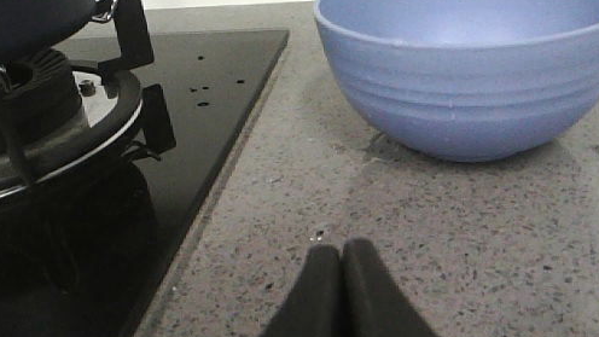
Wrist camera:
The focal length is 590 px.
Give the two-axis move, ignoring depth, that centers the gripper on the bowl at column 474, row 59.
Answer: 4.8 cm right and 1.7 cm up, then it's aligned.
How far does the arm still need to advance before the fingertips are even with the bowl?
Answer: Something like 11.3 cm.
